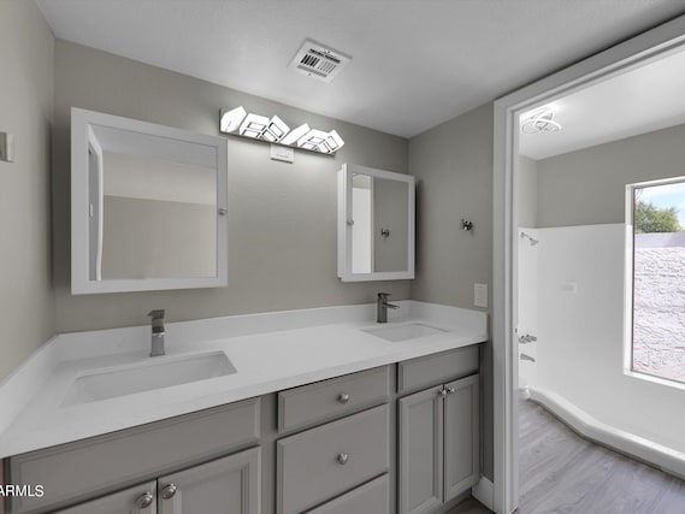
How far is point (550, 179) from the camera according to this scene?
2986 millimetres

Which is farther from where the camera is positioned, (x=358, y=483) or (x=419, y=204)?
(x=419, y=204)

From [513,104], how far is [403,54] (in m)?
0.66

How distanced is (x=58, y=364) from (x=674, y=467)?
128 inches

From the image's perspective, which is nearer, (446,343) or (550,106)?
(446,343)

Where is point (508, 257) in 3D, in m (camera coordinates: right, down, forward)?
(0.87, 0.00, 1.63)

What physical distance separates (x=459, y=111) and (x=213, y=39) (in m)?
1.34

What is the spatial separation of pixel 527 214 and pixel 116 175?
326 cm

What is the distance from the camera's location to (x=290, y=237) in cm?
176

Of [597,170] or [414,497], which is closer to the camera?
[414,497]

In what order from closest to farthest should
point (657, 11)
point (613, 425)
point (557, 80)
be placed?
point (657, 11)
point (557, 80)
point (613, 425)

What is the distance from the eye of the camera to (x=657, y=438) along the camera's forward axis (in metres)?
2.23

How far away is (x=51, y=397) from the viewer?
3.09ft

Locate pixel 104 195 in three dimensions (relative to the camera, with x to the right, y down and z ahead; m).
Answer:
(-0.95, -0.24, 1.25)

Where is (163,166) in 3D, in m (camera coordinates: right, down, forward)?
(-0.78, -0.40, 1.37)

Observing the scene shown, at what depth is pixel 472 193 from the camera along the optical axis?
181 centimetres

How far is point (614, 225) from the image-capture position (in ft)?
8.32

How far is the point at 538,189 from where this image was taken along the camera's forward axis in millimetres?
3092

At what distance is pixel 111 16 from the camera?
3.71 feet

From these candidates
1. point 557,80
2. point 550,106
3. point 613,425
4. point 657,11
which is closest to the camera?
point 657,11

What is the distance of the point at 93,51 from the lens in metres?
1.29

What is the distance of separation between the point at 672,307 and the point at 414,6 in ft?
9.46

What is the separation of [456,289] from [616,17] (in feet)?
4.40
